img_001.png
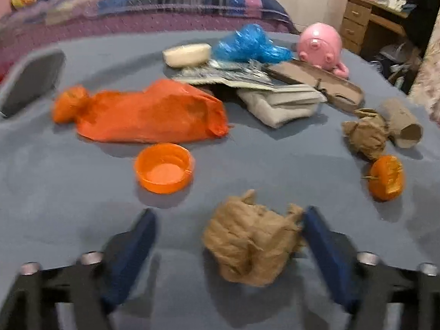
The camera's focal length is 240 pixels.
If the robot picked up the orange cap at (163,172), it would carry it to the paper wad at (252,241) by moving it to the right in the frame.
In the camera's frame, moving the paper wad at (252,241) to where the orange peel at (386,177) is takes 11.4 centimeters right, 2.0 centimeters up and 5.5 centimeters forward.
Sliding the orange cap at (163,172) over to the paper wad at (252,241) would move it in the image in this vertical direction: down.
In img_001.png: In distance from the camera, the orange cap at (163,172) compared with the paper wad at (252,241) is farther.
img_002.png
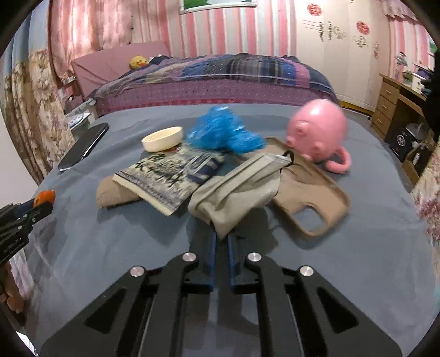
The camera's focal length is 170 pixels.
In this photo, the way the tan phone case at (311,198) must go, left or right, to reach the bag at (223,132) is left.
